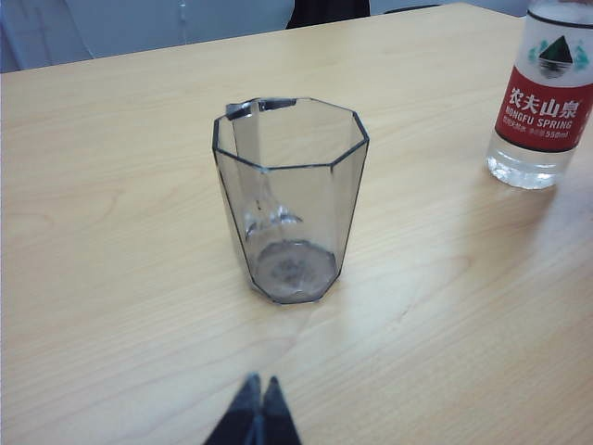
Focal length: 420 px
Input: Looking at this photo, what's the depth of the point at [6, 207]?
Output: 33.5 centimeters.
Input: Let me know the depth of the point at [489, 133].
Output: 43.1 centimeters.
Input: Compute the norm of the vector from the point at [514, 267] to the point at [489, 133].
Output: 20.0 centimeters.
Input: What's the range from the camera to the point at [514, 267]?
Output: 28.0 centimeters.
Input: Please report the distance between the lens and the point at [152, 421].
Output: 20.2 centimeters.
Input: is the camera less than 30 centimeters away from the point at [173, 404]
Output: Yes.
